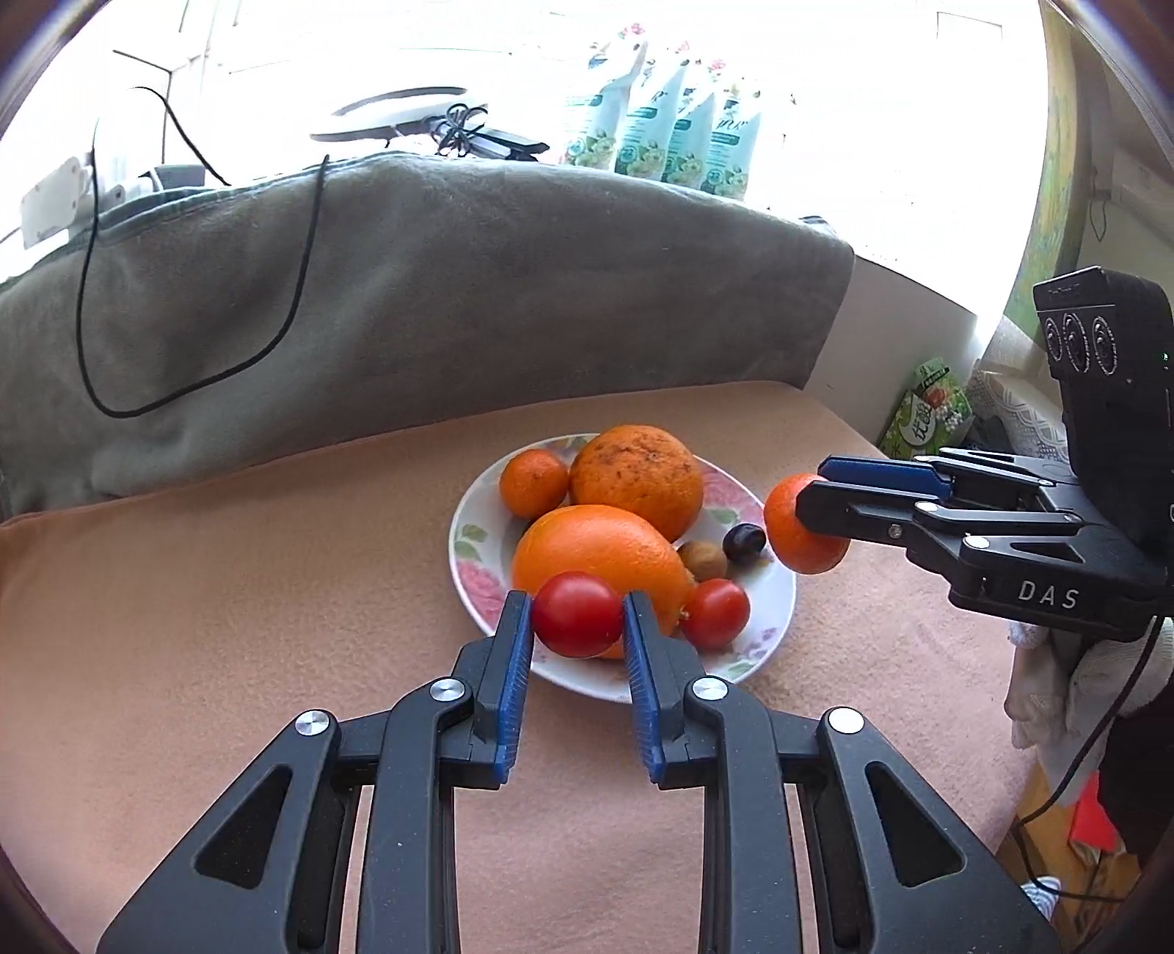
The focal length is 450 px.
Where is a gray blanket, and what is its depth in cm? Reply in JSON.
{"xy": [467, 286], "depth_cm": 23.9}
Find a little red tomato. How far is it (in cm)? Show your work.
Location: (577, 614)
Opposite edges: (532, 614), (622, 614)
Size in the image = 622 − 532 = 90 px
Actual size ≈ 2.3 cm
Depth = focal length × actual size ÷ size in the image = 450 × 2.3 ÷ 90 = 11.5 cm
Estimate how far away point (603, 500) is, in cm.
21.9
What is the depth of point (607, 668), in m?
0.178
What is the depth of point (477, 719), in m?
0.073
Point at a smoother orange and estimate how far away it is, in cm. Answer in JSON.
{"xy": [805, 551], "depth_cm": 15.5}
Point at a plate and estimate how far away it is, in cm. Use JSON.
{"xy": [483, 538], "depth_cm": 22.4}
